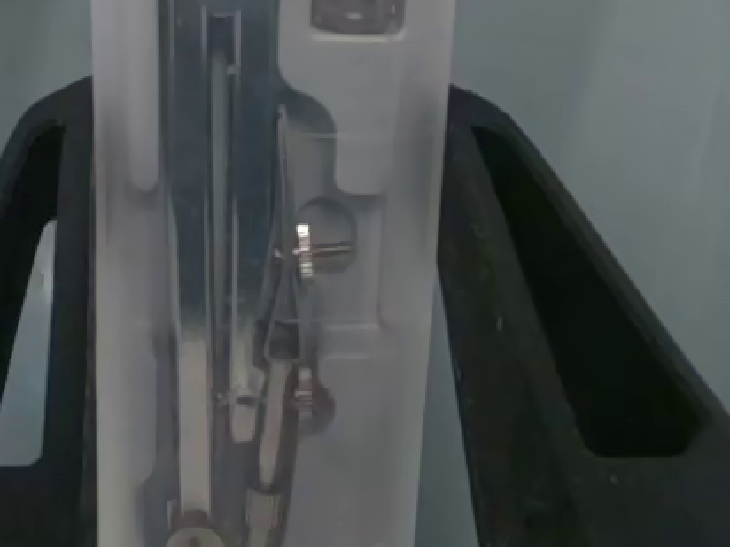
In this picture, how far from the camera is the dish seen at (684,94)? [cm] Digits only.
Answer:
16.5
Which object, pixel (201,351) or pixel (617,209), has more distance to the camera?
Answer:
pixel (617,209)
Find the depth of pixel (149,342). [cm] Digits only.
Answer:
14.4
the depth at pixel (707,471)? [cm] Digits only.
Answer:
10.1
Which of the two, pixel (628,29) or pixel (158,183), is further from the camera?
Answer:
pixel (628,29)
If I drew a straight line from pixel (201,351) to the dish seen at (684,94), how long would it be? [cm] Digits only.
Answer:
7.6
